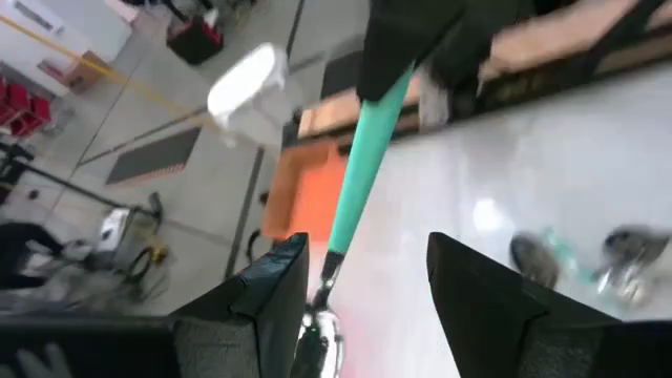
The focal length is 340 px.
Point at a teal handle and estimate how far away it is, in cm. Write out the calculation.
Position in the image: (379, 114)
Edge pixels: (334, 251), (385, 94)
Apparent size = sqrt((385 - 334)**2 + (251 - 94)**2) = 165 px
Real size ~ 7.9 cm
Depth = focal length * real size / apparent size = 340 * 7.9 / 165 = 16.3 cm
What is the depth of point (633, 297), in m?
0.348
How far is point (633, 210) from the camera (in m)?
0.390
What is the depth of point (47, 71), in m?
4.565
